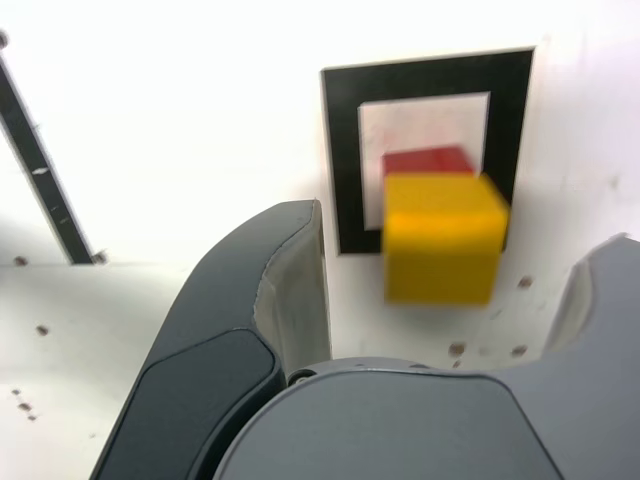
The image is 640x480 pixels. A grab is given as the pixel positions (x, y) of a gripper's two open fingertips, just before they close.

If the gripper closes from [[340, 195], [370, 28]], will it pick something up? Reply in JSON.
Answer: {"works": false, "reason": "misses"}

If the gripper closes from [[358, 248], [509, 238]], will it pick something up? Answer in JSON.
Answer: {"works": true}

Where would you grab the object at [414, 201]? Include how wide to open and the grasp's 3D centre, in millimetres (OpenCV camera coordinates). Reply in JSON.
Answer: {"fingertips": [[357, 224], [508, 225]], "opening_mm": 63, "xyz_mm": [49, -7, 167]}

